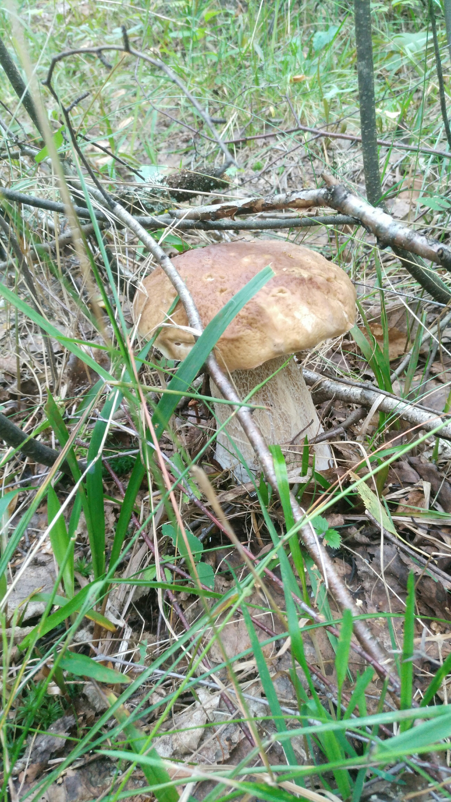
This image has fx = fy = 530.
(1) Does the thin branch @ (153, 62) or the grass blade @ (98, 484) sit farther from the camera?
Solution: thin branch
(2) Does the thick white stem @ (274, 418) or the mushroom @ (255, 334) sit farther from the camera?
Solution: thick white stem
(3) How far off is the dead leaf @ (34, 583) from whoever took this picture? Answer in mm. Digits only.
Solution: 337
(4) I'm wondering whether the thick white stem @ (274, 418) is less wide than 200 mm. (yes/no)
Solution: yes
(5) I need the width of the mushroom @ (255, 334). Answer in mm. Digits only.
Solution: 151
(6) How distant is the thin branch @ (153, 62) from the thick white stem @ (274, 418)? Answer in mm. Digits only.
Solution: 257
